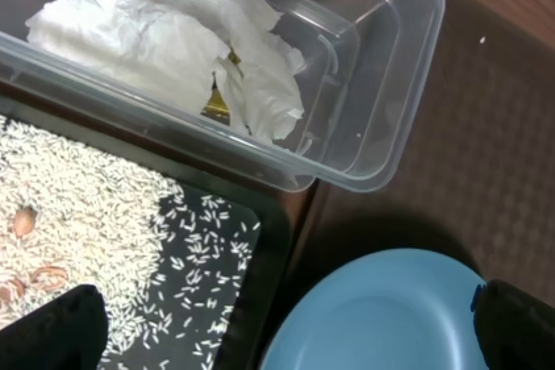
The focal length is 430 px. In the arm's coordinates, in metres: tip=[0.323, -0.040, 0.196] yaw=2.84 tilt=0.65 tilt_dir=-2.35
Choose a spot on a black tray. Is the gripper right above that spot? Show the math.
Black tray: pixel (233, 357)
Spot straight below the gripper: (186, 235)
Gap right in the image ≈ 0.034 m
Gap up in the image ≈ -0.082 m
Image right, in the arm's axes = (cos(yaw), sin(yaw)) = (cos(2.84), sin(2.84)) = (-0.955, 0.297)
Image up, in the arm's axes = (-sin(yaw), cos(yaw)) = (-0.297, -0.955)
Move = gap right * image right + gap up * image up = 0.034 * (-0.955, 0.297) + (-0.082) * (-0.297, -0.955) = (-0.008, 0.088) m
New position = tip + move = (0.323, -0.040) + (-0.008, 0.088) = (0.315, 0.048) m
Length of the move = sqrt((-0.008)^2 + 0.088^2) = 0.088 m
Lined up (within 0.02 m)? 0.088 >= 0.02, so no
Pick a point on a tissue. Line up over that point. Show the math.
Tissue: pixel (145, 20)
Spot straight below the gripper: (186, 235)
Gap right in the image ≈ -0.033 m
Gap up in the image ≈ 0.115 m
Image right, in the arm's axes = (cos(yaw), sin(yaw)) = (cos(2.84), sin(2.84)) = (-0.955, 0.297)
Image up, in the arm's axes = (-sin(yaw), cos(yaw)) = (-0.297, -0.955)
Move = gap right * image right + gap up * image up = -0.033 * (-0.955, 0.297) + 0.115 * (-0.297, -0.955) = (-0.003, -0.120) m
New position = tip + move = (0.323, -0.040) + (-0.003, -0.120) = (0.320, -0.160) m
Length of the move = sqrt((-0.003)^2 + (-0.120)^2) = 0.120 m
Lined up already (within 0.02 m)? 0.120 >= 0.02, so no
